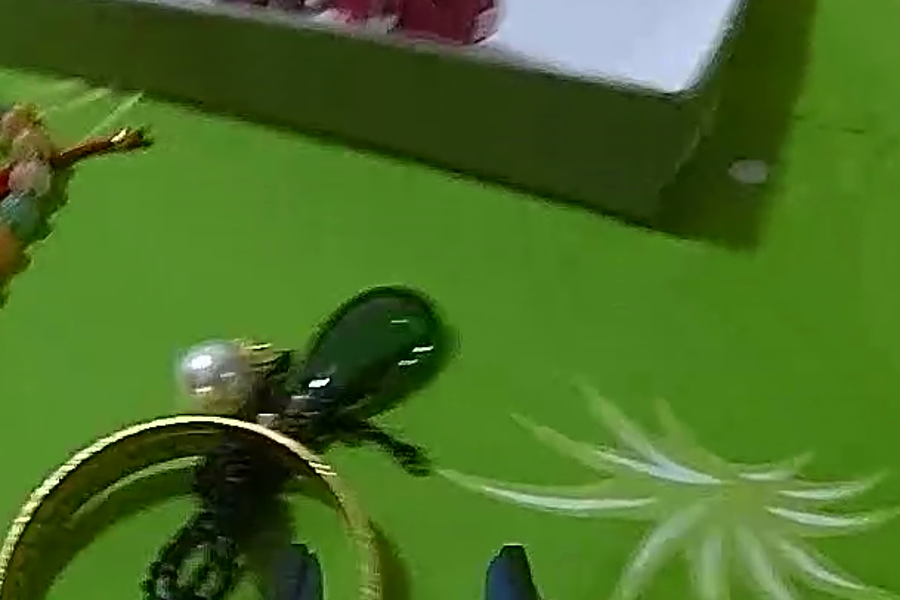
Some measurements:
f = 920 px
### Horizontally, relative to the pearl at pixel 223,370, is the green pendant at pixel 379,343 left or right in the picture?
right

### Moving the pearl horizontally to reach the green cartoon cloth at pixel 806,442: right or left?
right

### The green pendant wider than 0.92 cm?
yes

